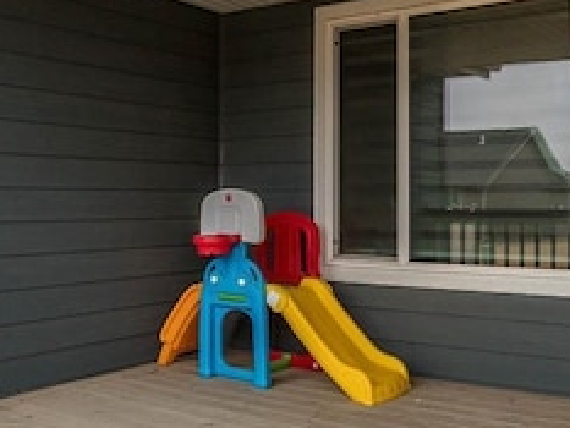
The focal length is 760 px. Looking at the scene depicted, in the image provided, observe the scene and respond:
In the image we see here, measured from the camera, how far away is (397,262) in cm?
465

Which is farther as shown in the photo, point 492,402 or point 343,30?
point 343,30

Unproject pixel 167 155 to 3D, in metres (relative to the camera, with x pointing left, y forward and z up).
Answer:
(0.75, 5.11, 0.39)

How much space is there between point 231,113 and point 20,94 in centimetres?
155

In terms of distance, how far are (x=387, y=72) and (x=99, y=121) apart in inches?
70.4

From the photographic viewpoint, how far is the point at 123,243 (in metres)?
4.85

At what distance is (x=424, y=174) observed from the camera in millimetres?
4600

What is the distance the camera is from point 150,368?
490 centimetres

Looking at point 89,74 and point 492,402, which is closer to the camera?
point 492,402

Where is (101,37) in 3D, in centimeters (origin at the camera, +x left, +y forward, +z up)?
(108, 469, 107)

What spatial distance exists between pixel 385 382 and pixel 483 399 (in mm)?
519

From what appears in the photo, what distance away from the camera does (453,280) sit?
14.3 feet

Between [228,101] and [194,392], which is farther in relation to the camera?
[228,101]

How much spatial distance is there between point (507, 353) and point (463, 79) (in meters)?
1.61

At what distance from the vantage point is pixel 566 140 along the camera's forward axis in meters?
4.01

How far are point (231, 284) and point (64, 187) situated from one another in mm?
1100

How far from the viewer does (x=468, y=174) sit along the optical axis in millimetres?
4405

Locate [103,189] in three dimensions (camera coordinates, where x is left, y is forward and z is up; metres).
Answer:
(1.07, 4.73, 0.16)

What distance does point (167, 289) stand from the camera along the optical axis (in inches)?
202

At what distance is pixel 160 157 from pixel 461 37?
2.07 meters

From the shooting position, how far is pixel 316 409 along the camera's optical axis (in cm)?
388
